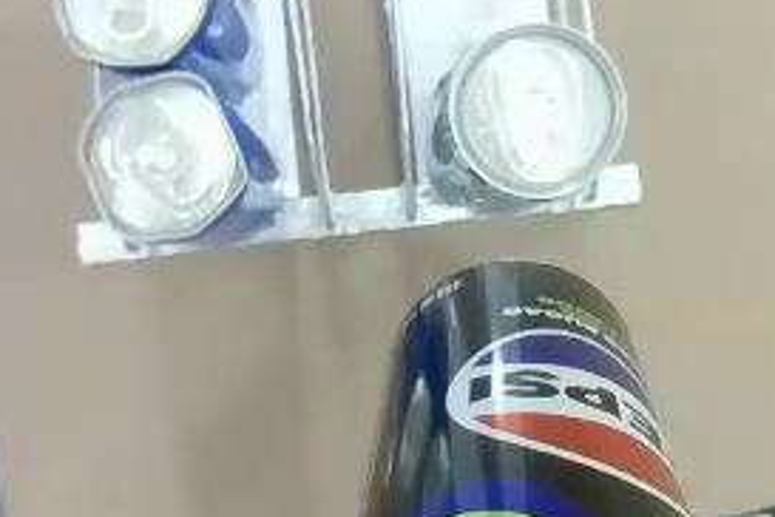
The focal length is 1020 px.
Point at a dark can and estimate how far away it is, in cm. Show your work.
Position in the image: (526, 115)
Edge pixels: (528, 26), (528, 208)
Size in the image = 208 - 26 = 182 px
True size: about 5.5 cm
Distance = focal length * true size / size in the image = 1020 * 5.5 / 182 = 30.8 cm
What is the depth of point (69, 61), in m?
0.418
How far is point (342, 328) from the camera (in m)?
0.448
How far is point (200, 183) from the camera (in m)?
0.297
